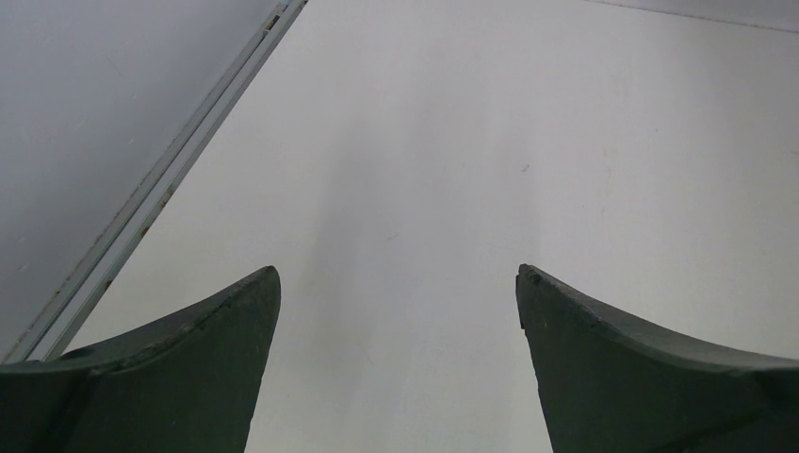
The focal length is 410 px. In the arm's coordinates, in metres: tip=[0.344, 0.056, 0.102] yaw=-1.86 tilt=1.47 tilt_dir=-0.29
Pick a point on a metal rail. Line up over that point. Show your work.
Metal rail: at (161, 188)
Where the gripper would land: (396, 352)
Gap right in the image ~ -0.179 m
Gap up in the image ~ 0.127 m
Image right, in the arm's axes = (cos(yaw), sin(yaw)) = (cos(-1.86), sin(-1.86)) = (-0.285, -0.958)
Image up, in the arm's axes = (-sin(yaw), cos(yaw)) = (0.958, -0.285)
Move = gap right * image right + gap up * image up = -0.179 * (-0.285, -0.958) + 0.127 * (0.958, -0.285) = (0.173, 0.135) m
Target = tip + move = (0.344, 0.056) + (0.173, 0.135) = (0.517, 0.191) m
Length of the move = sqrt(0.173**2 + 0.135**2) = 0.219 m
Already lined up (within 0.02 m)? 0.219 >= 0.02, so no
